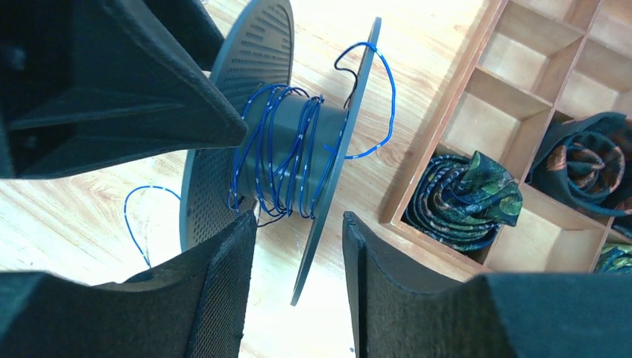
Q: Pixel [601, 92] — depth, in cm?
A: 35.0 cm
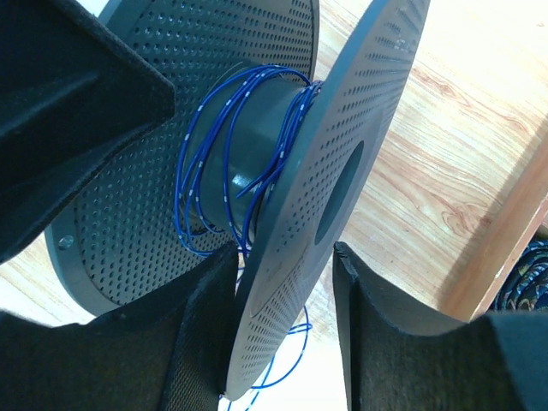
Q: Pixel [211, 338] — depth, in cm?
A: 10.8 cm
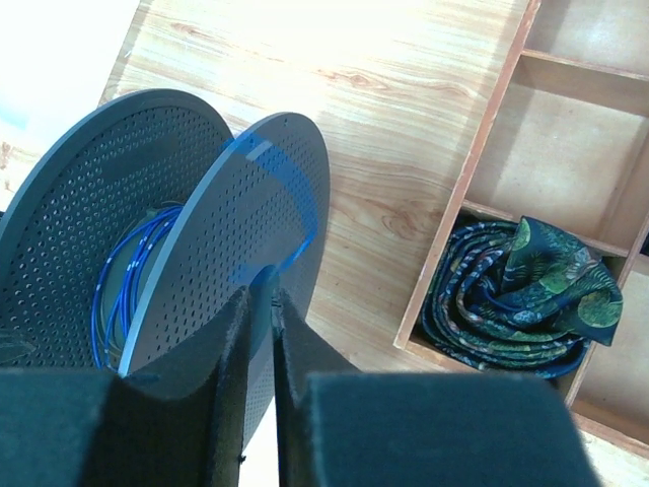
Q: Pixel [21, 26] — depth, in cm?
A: 38.5 cm
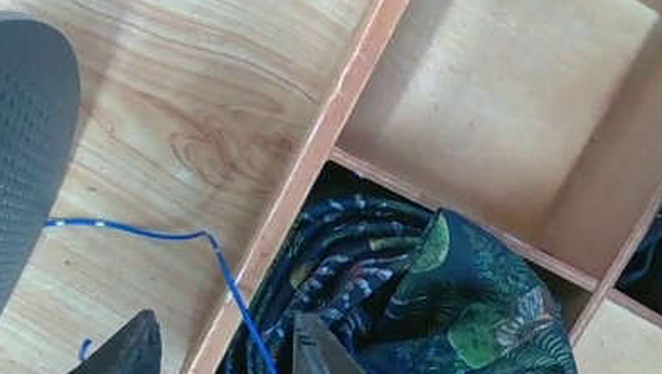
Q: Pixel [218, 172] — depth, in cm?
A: 23.7 cm
